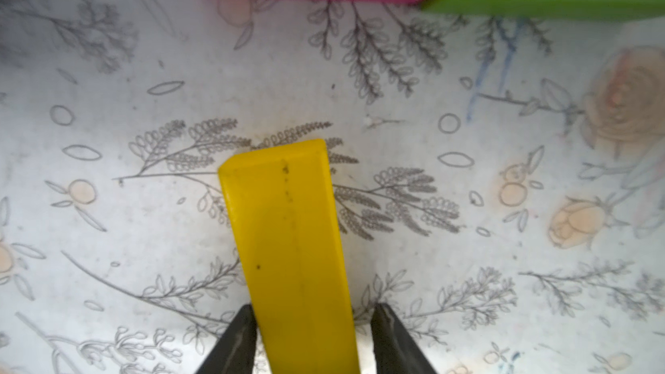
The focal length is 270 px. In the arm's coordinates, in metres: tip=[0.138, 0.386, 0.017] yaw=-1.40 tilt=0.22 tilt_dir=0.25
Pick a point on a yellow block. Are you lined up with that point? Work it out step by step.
Yellow block: pixel (295, 304)
Where the gripper would land: (316, 319)
Offset right in the image ~ -0.006 m
Offset up in the image ~ 0.012 m
Image right, in the arm's axes = (cos(yaw), sin(yaw)) = (cos(-1.40), sin(-1.40)) = (0.170, -0.985)
Image up, in the arm's axes = (-sin(yaw), cos(yaw)) = (0.985, 0.170)
Move = offset right * image right + offset up * image up = -0.006 * (0.170, -0.985) + 0.012 * (0.985, 0.170) = (0.011, 0.008) m
Goal = tip + move = (0.138, 0.386) + (0.011, 0.008) = (0.149, 0.394) m
Distance to move = sqrt(0.011**2 + 0.008**2) = 0.014 m
Lined up (within 0.02 m)? 0.014 < 0.02, so yes
